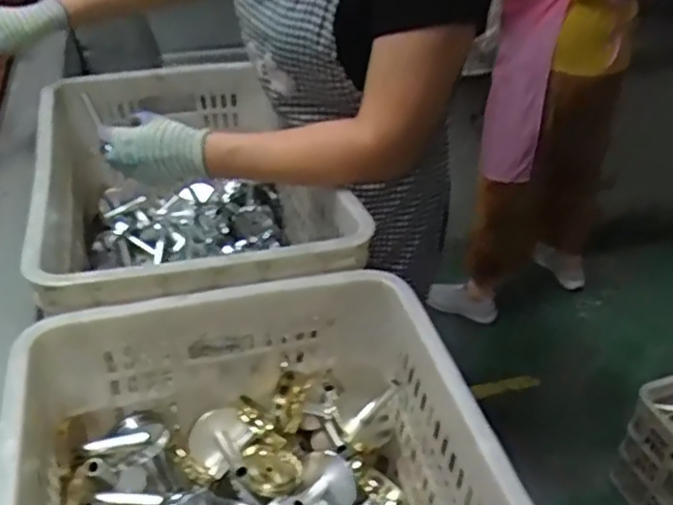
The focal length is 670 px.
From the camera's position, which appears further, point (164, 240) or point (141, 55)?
point (141, 55)

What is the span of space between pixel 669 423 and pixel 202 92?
1018 millimetres

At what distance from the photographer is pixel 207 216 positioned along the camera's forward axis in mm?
1046

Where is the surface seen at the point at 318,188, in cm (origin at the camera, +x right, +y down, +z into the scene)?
(-2.1, -7.5, 77.3)

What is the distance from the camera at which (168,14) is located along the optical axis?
160.2cm

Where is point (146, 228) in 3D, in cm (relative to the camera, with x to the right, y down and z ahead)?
(-29.9, -3.7, 104.7)

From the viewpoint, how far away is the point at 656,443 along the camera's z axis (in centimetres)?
126.6

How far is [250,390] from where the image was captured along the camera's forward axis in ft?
2.195

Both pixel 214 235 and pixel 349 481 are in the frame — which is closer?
pixel 349 481

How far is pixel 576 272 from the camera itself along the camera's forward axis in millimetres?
1631

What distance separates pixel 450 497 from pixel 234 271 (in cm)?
28.4

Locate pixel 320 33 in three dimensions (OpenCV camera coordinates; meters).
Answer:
(-0.017, -0.237, 0.720)

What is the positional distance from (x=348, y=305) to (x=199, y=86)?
541mm

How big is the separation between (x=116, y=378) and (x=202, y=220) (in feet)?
1.544

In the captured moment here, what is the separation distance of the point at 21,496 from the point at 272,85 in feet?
1.768

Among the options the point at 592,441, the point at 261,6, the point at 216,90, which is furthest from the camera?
the point at 592,441

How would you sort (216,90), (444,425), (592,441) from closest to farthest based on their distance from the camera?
(444,425)
(216,90)
(592,441)

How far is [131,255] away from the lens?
105.0cm

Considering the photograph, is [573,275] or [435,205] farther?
[573,275]

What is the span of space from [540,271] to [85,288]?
1.267 metres

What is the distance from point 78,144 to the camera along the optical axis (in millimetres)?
1001

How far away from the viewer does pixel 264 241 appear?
1022 millimetres

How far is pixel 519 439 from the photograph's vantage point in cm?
156.2
